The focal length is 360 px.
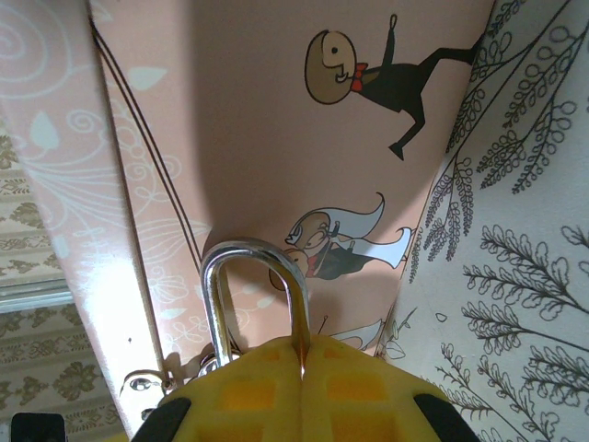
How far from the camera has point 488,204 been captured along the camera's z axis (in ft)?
0.247

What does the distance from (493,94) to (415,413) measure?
0.202 ft

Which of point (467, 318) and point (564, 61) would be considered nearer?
point (564, 61)

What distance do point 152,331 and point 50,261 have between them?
73.7cm

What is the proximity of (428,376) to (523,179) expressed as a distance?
6.3 centimetres

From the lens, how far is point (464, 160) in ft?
0.264

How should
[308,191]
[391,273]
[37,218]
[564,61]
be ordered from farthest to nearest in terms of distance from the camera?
[37,218] → [391,273] → [308,191] → [564,61]

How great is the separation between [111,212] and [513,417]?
91 millimetres

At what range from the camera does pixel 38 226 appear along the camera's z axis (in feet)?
1.943

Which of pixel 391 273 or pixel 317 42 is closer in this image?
pixel 317 42

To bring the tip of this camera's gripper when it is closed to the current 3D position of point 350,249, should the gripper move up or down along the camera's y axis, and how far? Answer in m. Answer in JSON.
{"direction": "up", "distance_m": 0.028}

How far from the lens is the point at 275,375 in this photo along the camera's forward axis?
7.1cm

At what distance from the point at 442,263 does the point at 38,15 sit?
0.302ft

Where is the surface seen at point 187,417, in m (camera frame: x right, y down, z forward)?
(-0.018, 0.032, 0.058)

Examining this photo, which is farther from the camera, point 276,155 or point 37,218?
point 37,218

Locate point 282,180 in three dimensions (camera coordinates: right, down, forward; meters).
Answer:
(-0.003, -0.008, 0.074)

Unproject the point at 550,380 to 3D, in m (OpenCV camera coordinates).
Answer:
(0.047, 0.030, 0.066)

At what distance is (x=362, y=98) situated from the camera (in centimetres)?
7.0

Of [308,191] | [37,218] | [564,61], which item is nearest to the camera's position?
[564,61]

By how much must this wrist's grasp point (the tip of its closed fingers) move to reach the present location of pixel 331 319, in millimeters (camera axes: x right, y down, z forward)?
(9, -6, 14)

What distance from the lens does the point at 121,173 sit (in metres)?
0.062

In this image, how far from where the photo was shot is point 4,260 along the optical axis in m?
0.641

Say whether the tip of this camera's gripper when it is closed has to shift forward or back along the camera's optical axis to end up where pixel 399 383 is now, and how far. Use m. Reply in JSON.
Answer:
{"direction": "back", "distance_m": 0.026}

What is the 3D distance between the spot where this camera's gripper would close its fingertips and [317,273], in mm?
22

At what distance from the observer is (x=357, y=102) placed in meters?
0.070

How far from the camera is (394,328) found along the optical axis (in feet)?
0.384

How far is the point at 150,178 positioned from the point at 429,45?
2.28 inches
